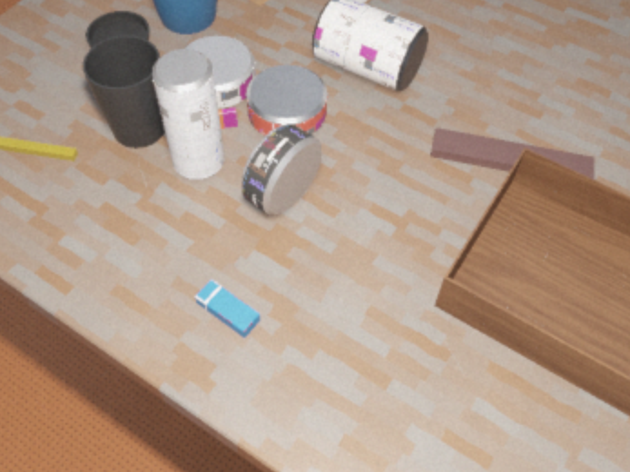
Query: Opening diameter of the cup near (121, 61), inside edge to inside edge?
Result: 6.8 cm
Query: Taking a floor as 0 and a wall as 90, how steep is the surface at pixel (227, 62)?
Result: 0°
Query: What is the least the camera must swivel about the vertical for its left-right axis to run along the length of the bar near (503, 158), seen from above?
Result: 13°
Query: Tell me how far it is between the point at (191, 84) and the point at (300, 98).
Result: 15.6 cm
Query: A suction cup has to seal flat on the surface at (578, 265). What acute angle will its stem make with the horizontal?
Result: 90°
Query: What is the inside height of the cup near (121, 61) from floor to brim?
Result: 9.4 cm
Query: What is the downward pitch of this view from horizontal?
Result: 58°
